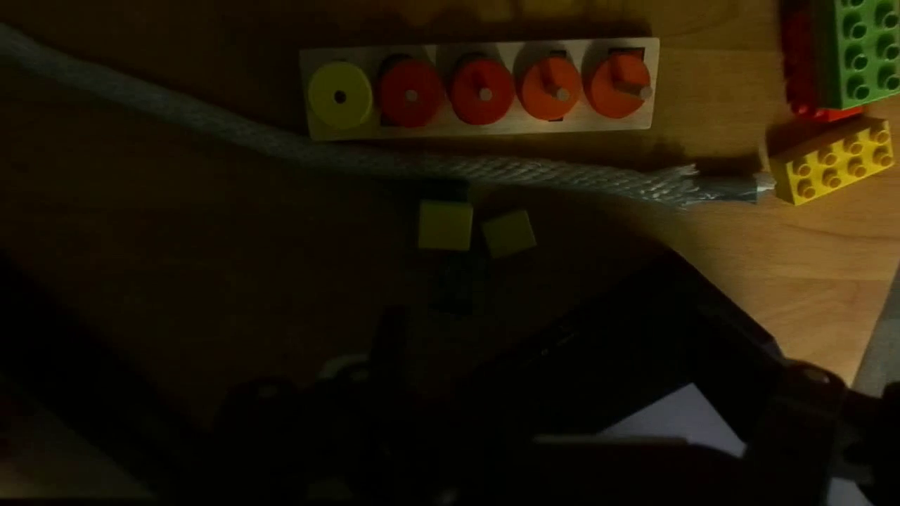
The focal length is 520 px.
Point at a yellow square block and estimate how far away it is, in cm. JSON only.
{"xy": [445, 216], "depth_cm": 32.1}
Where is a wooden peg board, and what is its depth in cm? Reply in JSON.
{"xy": [586, 51], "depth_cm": 30.7}
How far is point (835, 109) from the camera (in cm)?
30.3
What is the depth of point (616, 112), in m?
0.312
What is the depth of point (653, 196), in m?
0.338
